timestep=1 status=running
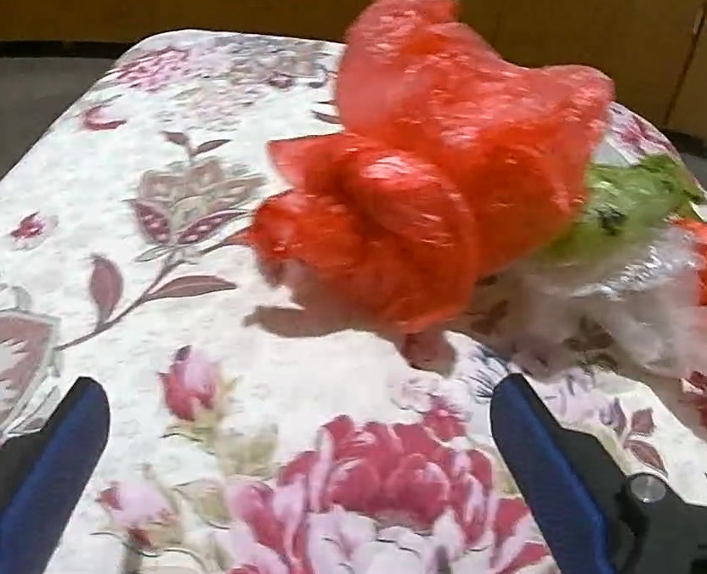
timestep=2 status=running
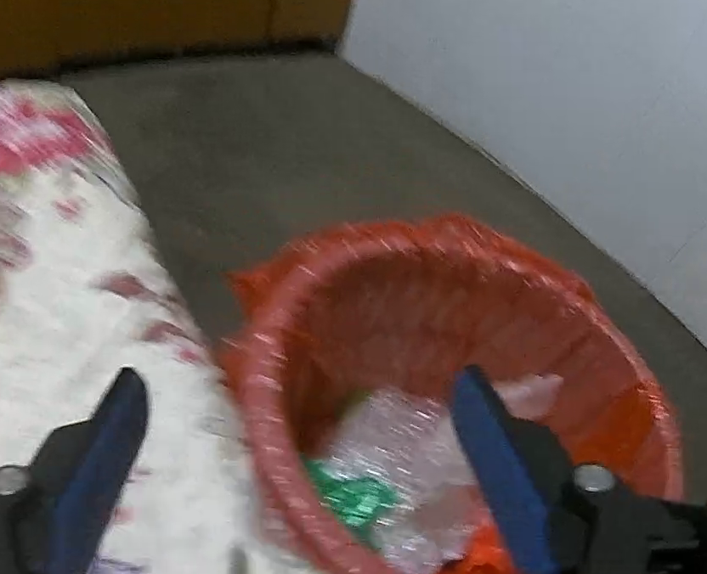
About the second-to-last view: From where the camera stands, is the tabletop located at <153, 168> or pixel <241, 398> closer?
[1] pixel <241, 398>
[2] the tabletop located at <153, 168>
1
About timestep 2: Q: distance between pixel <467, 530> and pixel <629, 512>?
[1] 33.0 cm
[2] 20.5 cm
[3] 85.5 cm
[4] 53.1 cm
1
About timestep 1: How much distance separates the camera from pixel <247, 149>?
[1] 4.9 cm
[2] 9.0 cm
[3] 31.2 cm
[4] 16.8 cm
3
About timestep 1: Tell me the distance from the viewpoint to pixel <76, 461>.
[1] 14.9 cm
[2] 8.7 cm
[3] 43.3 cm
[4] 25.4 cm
2
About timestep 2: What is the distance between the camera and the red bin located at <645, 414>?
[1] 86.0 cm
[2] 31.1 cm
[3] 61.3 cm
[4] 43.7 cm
2
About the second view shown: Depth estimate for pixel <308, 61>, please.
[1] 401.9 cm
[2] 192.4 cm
2
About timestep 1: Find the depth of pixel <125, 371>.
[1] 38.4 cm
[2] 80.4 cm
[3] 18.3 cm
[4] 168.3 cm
3
